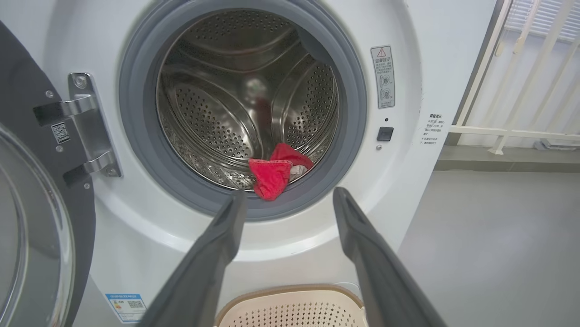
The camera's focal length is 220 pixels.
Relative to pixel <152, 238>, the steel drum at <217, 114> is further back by 29.0cm.
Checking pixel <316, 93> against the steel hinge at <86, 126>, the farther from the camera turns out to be pixel <316, 93>.
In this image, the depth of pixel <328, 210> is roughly 39.0cm.
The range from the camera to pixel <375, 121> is 32.3cm.
